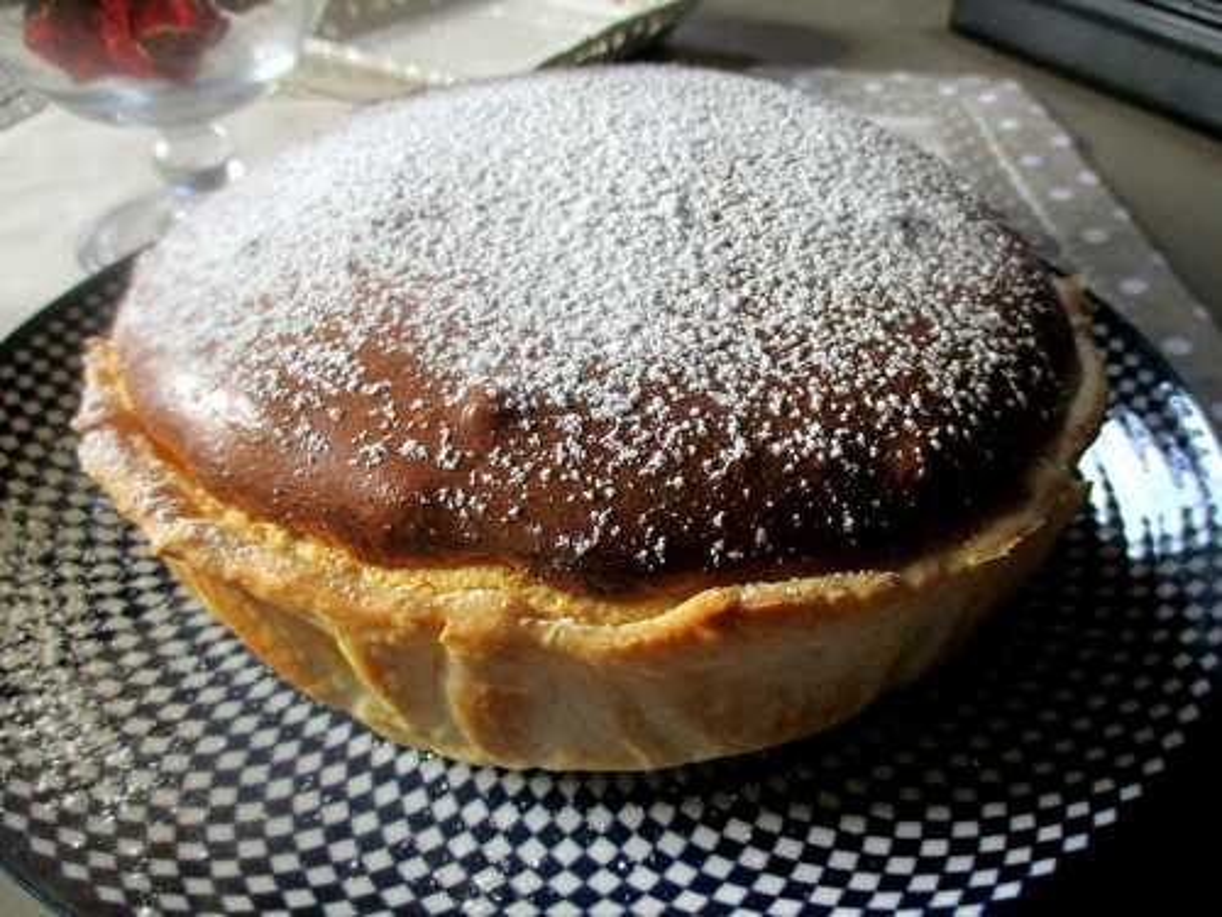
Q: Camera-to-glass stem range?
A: 59 cm
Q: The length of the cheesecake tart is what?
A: 21 cm
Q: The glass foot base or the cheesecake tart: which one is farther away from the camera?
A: the glass foot base
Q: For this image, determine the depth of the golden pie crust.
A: 37 cm
